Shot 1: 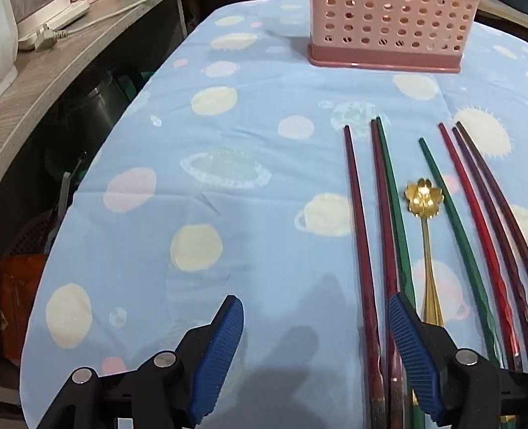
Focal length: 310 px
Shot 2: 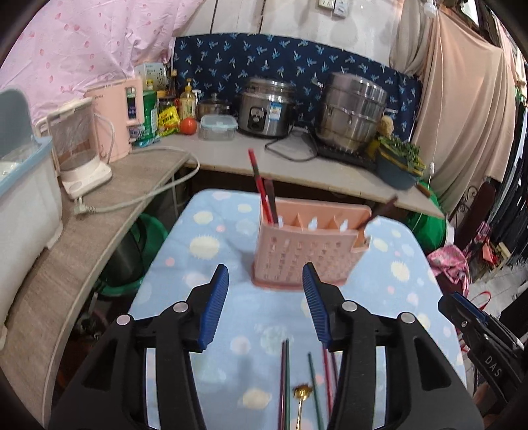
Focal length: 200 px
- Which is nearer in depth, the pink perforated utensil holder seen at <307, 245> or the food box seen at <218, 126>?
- The pink perforated utensil holder
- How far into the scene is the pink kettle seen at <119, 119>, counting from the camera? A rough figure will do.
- 438 millimeters
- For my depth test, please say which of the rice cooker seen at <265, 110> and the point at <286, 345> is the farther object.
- The rice cooker seen at <265, 110>
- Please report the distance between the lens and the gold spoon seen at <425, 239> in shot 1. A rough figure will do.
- 177 millimeters
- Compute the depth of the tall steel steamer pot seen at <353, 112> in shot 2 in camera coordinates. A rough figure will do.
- 655 millimeters
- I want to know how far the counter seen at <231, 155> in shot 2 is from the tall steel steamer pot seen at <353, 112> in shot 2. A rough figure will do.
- 492 millimeters
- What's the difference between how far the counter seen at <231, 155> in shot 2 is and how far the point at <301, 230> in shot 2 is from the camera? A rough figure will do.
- 408 millimeters
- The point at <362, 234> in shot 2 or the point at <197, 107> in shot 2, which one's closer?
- The point at <362, 234> in shot 2
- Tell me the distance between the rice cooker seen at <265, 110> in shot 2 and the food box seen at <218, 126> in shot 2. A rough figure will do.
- 207 millimeters
